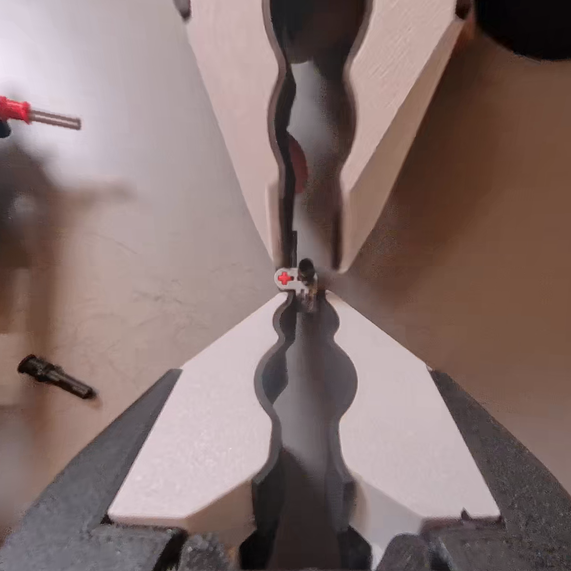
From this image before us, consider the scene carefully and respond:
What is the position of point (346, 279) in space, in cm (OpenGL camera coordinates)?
(2.6, 0.1, -16.6)

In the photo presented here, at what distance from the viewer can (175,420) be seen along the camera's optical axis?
0.263 ft

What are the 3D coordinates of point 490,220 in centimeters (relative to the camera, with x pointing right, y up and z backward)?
(9.4, 2.8, -18.1)

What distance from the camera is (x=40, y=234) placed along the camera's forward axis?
0.16 m

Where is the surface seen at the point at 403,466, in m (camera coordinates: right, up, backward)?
(0.022, -0.034, -0.068)

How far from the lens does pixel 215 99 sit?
0.359 ft

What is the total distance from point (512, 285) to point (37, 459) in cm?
20.0

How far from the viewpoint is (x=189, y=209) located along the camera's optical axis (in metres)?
0.17

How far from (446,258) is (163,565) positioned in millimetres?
157

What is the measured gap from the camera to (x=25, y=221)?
0.528 feet

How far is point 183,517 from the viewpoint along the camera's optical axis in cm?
6.1

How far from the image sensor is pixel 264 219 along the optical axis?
11.4 centimetres

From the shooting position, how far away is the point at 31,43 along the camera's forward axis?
0.18 meters

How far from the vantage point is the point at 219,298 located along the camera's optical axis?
15.9cm
